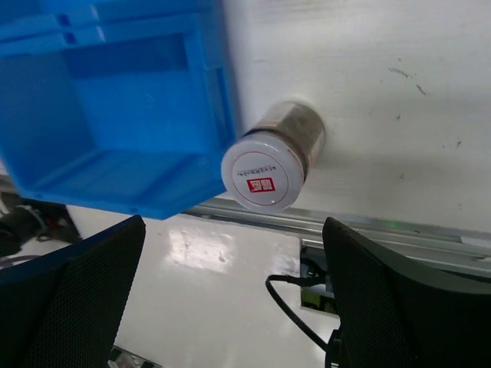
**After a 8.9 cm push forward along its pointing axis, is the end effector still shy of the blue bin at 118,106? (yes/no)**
Yes.

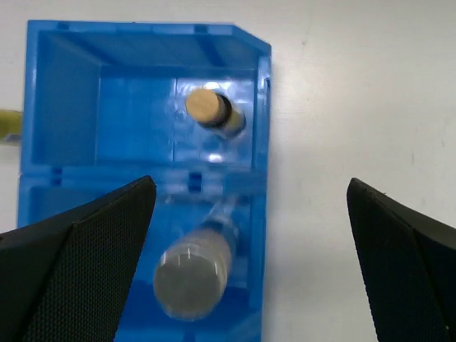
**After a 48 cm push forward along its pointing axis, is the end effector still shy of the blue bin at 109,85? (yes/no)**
No.

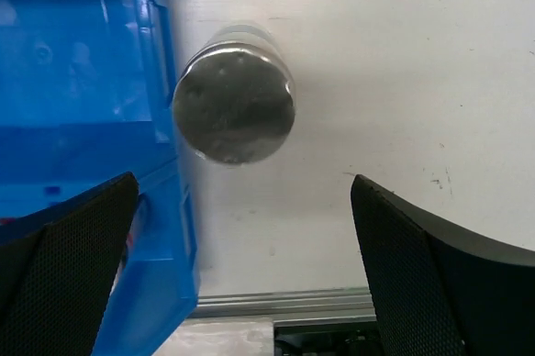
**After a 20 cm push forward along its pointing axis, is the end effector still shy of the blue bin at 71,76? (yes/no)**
No.

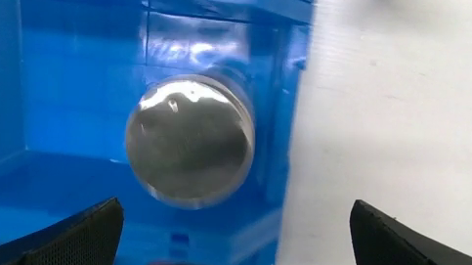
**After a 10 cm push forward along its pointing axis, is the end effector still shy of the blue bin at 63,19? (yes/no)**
Yes.

